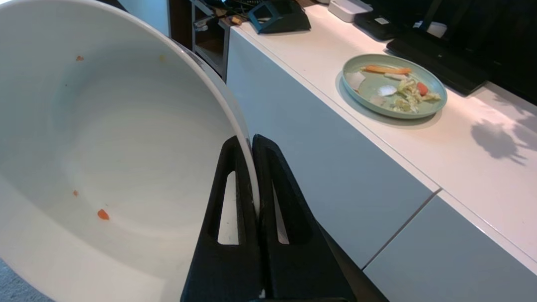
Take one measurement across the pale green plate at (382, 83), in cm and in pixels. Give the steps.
Real span ≈ 19.6 cm
Edges: (343, 71), (445, 102)
Span in the image = √((445 − 343)² + (102 − 71)²) = 107 px
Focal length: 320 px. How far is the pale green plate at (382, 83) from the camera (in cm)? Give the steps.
Depth = focal length × real span ÷ span in the image = 320 × 19.6 ÷ 107 = 58.6 cm
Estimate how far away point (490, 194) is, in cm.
48.6
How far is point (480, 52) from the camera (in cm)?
69.1
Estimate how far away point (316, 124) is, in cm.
64.7
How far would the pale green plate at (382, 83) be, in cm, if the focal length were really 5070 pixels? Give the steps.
Depth = focal length × real span ÷ span in the image = 5070 × 19.6 ÷ 107 = 928.7 cm
